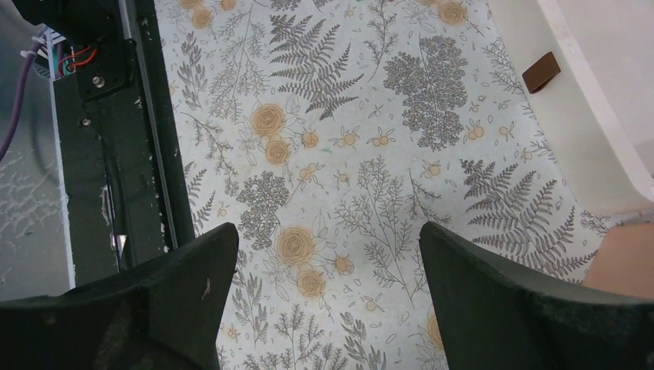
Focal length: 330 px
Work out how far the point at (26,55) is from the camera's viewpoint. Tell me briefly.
The camera sees the point at (26,55) at a depth of 46.0 centimetres.

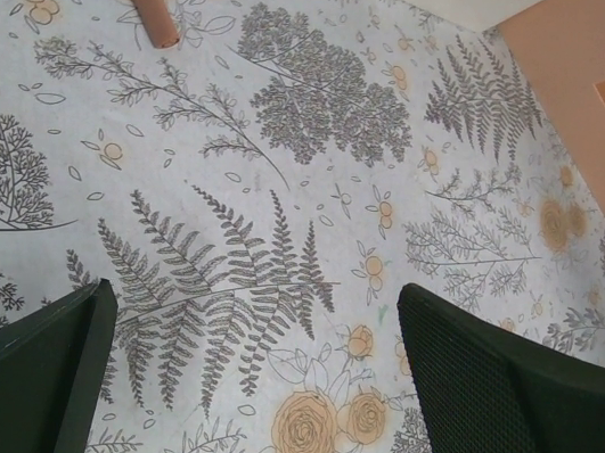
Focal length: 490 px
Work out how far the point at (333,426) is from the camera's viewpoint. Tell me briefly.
The camera sees the point at (333,426) at a depth of 24.9 centimetres.

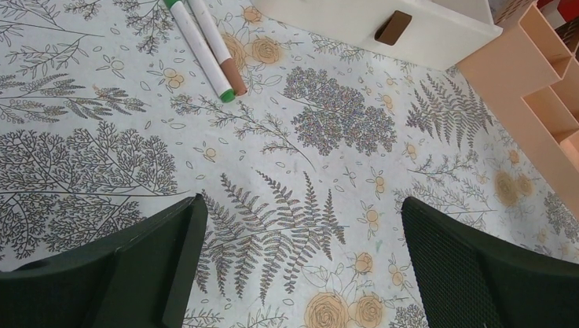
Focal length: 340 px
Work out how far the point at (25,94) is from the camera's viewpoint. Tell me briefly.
The camera sees the point at (25,94) at a depth of 22.8 centimetres.

